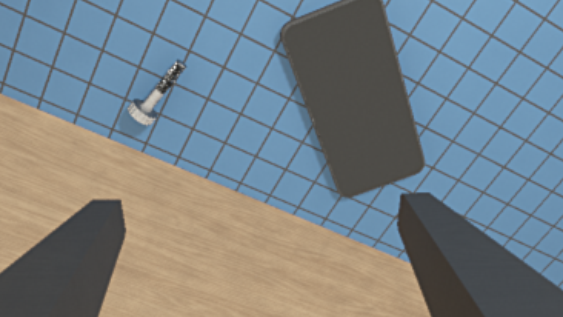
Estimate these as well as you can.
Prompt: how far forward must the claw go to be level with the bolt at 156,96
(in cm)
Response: Approximately 18.2 centimetres

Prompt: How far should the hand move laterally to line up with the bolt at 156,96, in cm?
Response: Left: 6.7 centimetres

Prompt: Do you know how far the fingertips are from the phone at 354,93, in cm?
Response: Approximately 20.6 centimetres

